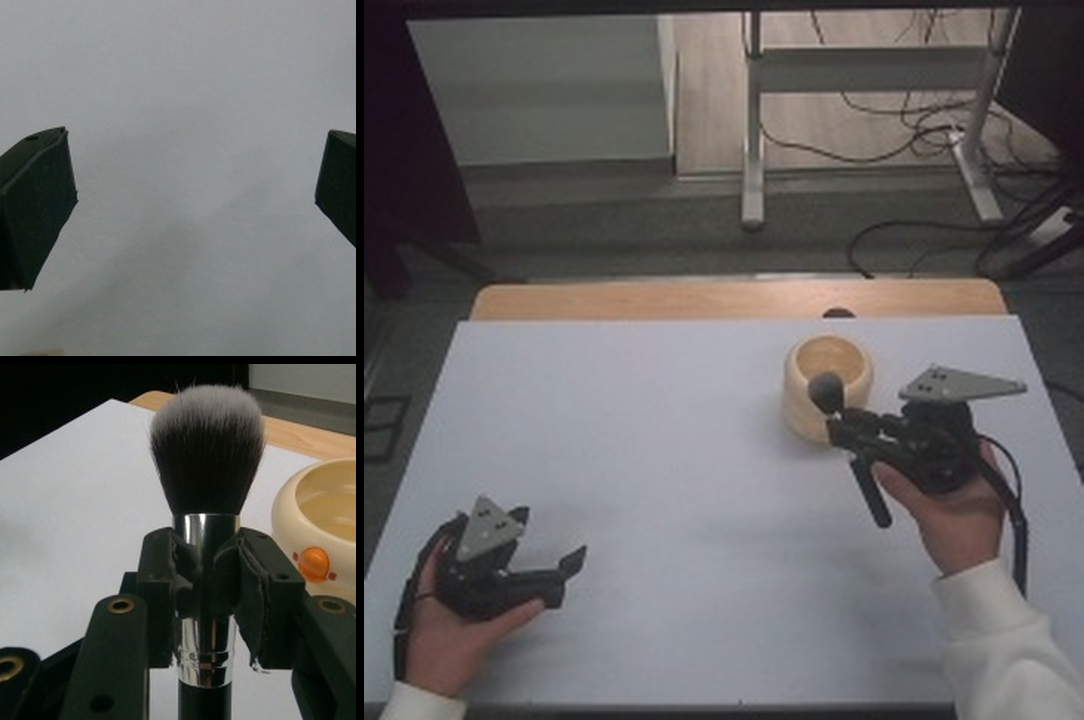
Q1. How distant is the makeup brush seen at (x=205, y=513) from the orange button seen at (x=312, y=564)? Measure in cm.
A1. 11.0 cm

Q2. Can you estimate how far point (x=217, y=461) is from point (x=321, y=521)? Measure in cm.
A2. 18.7 cm

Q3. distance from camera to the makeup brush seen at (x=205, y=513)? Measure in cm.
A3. 9.3 cm

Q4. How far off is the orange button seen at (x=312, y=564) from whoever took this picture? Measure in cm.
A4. 17.8 cm

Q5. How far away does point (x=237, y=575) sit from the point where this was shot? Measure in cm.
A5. 9.4 cm

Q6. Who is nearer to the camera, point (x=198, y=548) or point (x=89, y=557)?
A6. point (x=198, y=548)

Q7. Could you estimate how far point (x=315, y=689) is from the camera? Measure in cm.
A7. 6.8 cm

